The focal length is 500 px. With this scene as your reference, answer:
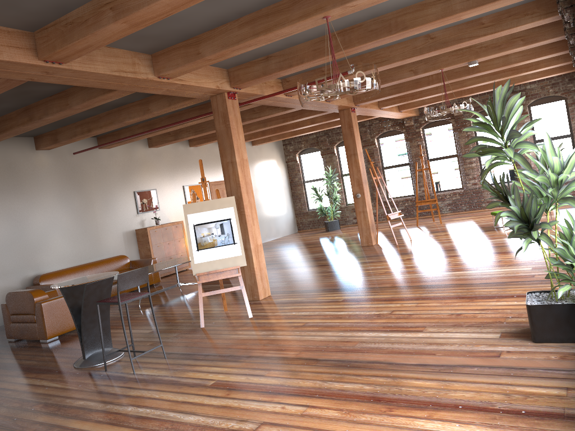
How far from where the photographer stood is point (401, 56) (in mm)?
7323

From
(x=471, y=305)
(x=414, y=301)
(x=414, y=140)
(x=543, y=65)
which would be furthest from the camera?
(x=414, y=140)

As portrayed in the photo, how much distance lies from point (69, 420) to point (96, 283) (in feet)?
5.57

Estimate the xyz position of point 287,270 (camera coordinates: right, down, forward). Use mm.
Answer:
(5, 1499, 9595)

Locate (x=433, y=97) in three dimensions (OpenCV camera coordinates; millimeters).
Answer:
(3789, -2466, 12886)

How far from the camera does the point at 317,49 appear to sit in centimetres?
641

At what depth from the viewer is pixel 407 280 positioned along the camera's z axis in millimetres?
6923

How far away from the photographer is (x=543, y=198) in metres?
4.09

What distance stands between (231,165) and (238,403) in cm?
410

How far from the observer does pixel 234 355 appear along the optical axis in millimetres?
4908

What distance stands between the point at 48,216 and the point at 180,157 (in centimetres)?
410

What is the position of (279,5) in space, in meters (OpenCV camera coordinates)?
(-0.08, -1.87, 4.96)

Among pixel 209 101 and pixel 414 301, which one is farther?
pixel 209 101

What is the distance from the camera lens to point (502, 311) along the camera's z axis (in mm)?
4861

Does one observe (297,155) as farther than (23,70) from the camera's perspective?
Yes

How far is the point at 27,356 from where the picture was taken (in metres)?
6.29

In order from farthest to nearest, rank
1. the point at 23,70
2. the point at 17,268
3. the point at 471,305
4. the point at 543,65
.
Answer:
the point at 543,65 > the point at 17,268 > the point at 471,305 > the point at 23,70

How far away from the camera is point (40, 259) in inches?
377

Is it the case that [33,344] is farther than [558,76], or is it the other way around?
[558,76]

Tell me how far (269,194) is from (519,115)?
12725mm

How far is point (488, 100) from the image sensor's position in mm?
3790

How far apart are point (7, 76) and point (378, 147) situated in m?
12.4

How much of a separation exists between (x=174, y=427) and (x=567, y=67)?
1147 cm
